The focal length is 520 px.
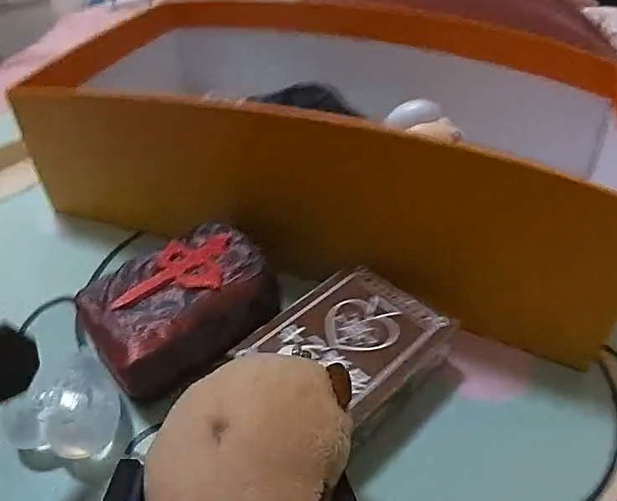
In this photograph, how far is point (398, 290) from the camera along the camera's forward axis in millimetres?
156

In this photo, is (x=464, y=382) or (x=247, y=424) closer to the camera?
(x=247, y=424)

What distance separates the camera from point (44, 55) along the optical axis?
3.465 ft

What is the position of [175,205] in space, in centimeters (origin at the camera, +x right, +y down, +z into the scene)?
(-4.9, -1.8, 18.9)

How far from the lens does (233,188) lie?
170 mm

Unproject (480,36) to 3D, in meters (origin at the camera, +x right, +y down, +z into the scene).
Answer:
(0.082, -0.102, 0.219)

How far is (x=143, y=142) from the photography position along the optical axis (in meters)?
0.171

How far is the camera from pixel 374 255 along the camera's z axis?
0.539ft

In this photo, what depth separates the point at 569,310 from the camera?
0.144 metres

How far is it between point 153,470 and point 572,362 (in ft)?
0.444

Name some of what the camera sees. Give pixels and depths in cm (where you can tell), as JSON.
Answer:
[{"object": "tan plush capybara", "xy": [254, 483], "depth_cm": 8.7}, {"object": "brown card box", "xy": [355, 340], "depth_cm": 14.1}, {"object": "red mahjong-tile block", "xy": [182, 294], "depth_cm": 14.6}, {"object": "clear heart-shaped jelly toy", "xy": [65, 416]}, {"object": "open orange box", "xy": [363, 189], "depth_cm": 14.9}]

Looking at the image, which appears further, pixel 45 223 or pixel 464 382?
pixel 45 223

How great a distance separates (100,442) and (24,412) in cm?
3.2

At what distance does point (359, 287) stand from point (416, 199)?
0.107ft

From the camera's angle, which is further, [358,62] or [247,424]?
[358,62]

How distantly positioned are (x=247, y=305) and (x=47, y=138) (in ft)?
0.382

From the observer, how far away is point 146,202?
19.5 centimetres

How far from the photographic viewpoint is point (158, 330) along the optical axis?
13.8cm
